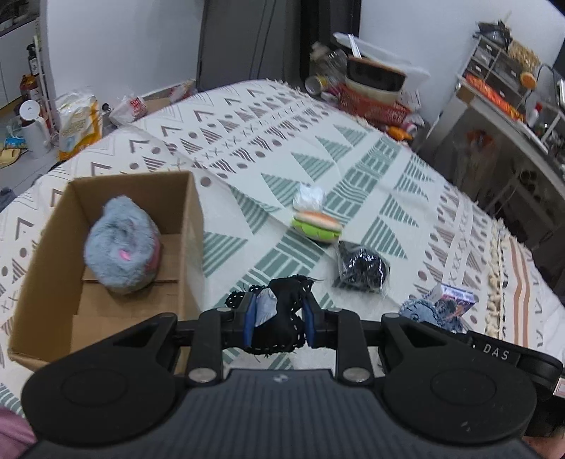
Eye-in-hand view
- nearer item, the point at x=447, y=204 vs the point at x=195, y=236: point at x=195, y=236
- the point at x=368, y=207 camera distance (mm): 393
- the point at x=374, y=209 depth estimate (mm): 393
